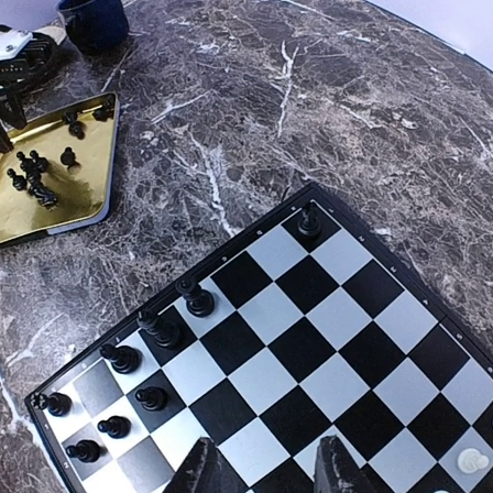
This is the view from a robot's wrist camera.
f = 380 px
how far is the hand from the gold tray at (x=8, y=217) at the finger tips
Around 36.7cm
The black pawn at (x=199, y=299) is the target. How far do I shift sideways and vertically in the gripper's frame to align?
4.4cm to the left and 3.9cm down
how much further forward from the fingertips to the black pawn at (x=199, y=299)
Around 14.6cm
